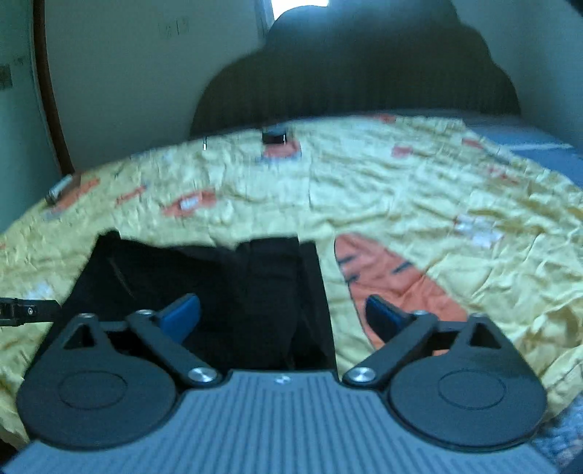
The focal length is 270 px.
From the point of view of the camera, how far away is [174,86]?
1085mm

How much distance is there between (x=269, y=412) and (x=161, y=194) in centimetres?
51.2

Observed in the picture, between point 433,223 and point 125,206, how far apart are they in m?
0.53

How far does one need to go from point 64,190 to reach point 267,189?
65.8 centimetres

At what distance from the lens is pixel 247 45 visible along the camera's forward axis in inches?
41.05

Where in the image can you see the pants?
(226,284)

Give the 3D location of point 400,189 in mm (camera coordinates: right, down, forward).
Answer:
(178, -62, 382)

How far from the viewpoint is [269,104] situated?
117.0 cm

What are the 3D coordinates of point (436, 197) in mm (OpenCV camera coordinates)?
(223, -48, 348)

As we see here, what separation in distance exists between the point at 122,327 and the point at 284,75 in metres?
1.28

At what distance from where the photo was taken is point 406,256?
25.8 cm

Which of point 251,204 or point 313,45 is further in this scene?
point 313,45

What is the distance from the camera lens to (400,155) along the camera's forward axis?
508mm

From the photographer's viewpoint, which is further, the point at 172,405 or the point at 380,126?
the point at 380,126

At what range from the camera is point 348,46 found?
1060 millimetres

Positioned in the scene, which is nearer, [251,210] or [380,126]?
[251,210]

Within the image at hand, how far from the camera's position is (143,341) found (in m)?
0.07

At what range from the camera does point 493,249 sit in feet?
0.79
